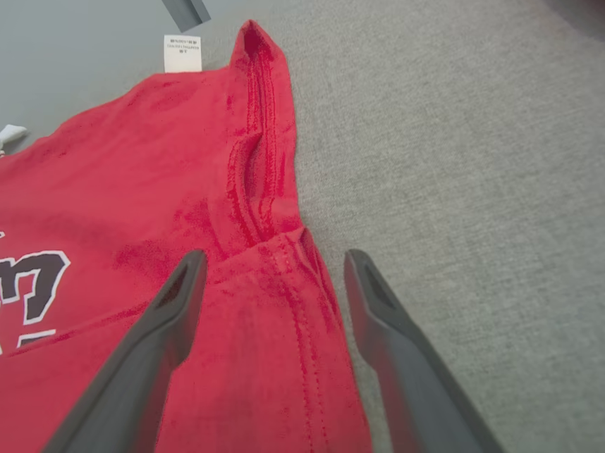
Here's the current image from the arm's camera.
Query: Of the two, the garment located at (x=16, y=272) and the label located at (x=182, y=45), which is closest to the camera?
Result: The garment.
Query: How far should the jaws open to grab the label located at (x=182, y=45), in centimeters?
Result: 2.4 centimeters.
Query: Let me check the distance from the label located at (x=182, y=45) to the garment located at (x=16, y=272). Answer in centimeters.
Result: 17.7 centimeters.
